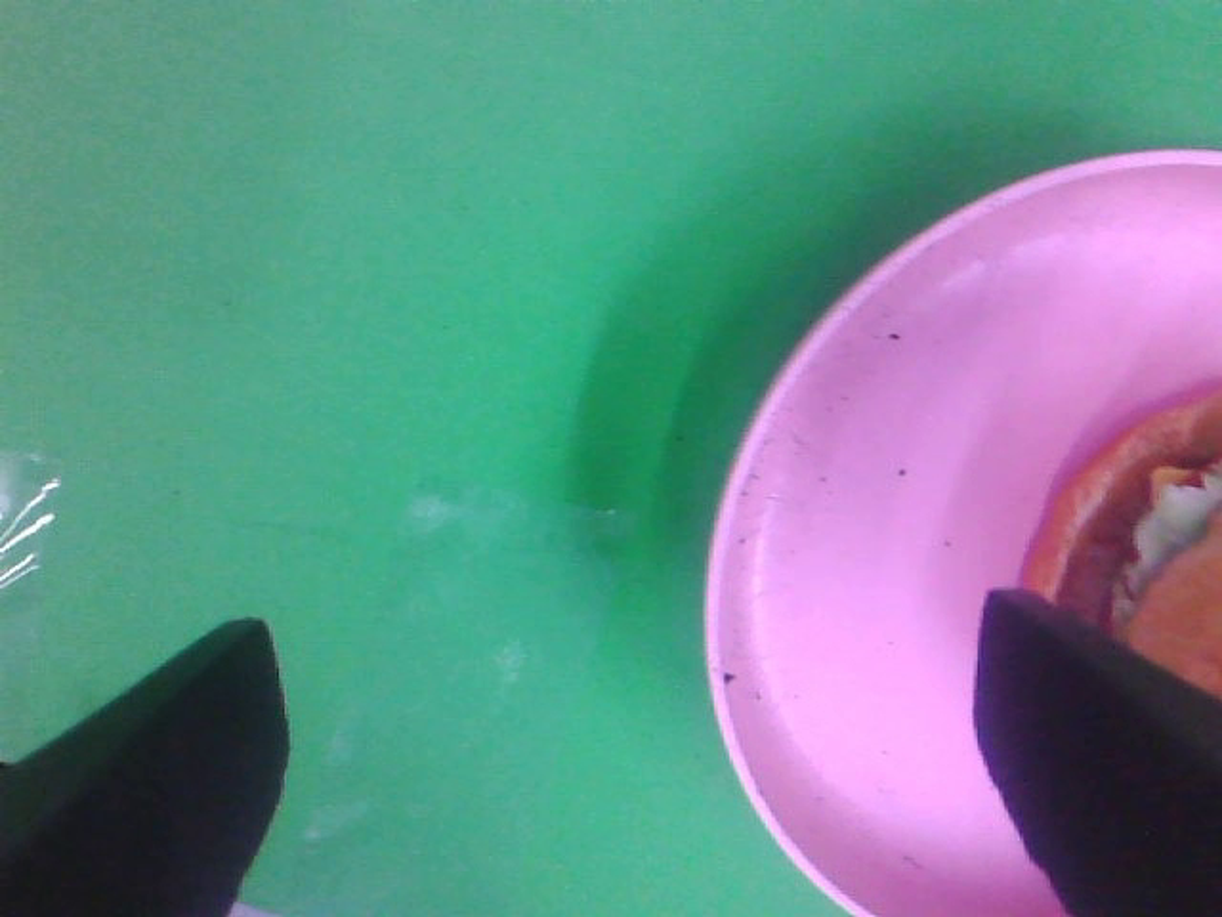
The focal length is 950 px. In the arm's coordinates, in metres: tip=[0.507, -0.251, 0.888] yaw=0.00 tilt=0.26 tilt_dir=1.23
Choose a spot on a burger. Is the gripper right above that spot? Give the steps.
Burger: at (1127, 497)
Spot straight below the gripper: (556, 486)
Error right in the picture ≈ 0.141 m
Error up in the picture ≈ 0.000 m
Picture right, in the arm's axes = (cos(yaw), sin(yaw)) = (cos(0.00), sin(0.00)) = (1.000, 0.000)
Picture up, in the arm's axes = (-sin(yaw), cos(yaw)) = (0.000, 1.000)
Move = error right × picture right + error up × picture up = 0.141 × (1.000, 0.000) + 0.000 × (0.000, 1.000) = (0.141, 0.000) m
Target = tip + move = (0.507, -0.251) + (0.141, 0.000) = (0.648, -0.251) m
Length of the move = √(0.141² + 0.000²) = 0.141 m
Lined up (within 0.02 m)? 0.141 ≥ 0.02, so no
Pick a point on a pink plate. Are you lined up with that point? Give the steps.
Pink plate: at (860, 574)
Spot straight below the gripper: (556, 486)
Error right in the picture ≈ 0.078 m
Error up in the picture ≈ -0.021 m
Picture right, in the arm's axes = (cos(yaw), sin(yaw)) = (cos(0.00), sin(0.00)) = (1.000, 0.000)
Picture up, in the arm's axes = (-sin(yaw), cos(yaw)) = (0.000, 1.000)
Move = error right × picture right + error up × picture up = 0.078 × (1.000, 0.000) + (-0.021) × (0.000, 1.000) = (0.078, -0.021) m
Target = tip + move = (0.507, -0.251) + (0.078, -0.021) = (0.585, -0.272) m
Length of the move = √(0.078² + (-0.021)²) = 0.081 m
Lined up (within 0.02 m)? 0.081 ≥ 0.02, so no
